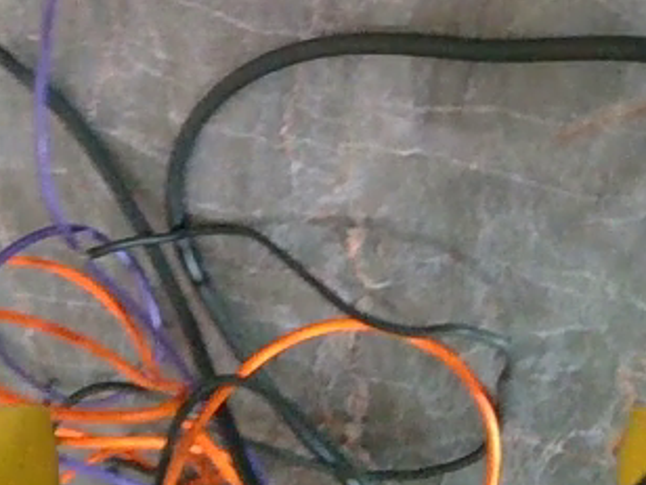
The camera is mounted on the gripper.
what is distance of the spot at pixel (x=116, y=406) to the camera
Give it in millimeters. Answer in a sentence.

The camera is separated from the spot at pixel (x=116, y=406) by 193 millimeters.

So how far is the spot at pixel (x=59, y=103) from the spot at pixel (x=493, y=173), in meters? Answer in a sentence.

Taking depth into account, the spot at pixel (x=59, y=103) and the spot at pixel (x=493, y=173) are 0.084 meters apart.

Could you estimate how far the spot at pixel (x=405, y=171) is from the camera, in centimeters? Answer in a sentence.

The distance between the lens and the spot at pixel (x=405, y=171) is 12.7 centimeters.

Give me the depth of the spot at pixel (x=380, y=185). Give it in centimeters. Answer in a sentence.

Along the camera's viewing axis, the spot at pixel (x=380, y=185) is 13.1 centimeters out.

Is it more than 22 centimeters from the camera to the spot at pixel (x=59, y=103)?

no

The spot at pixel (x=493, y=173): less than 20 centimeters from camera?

yes

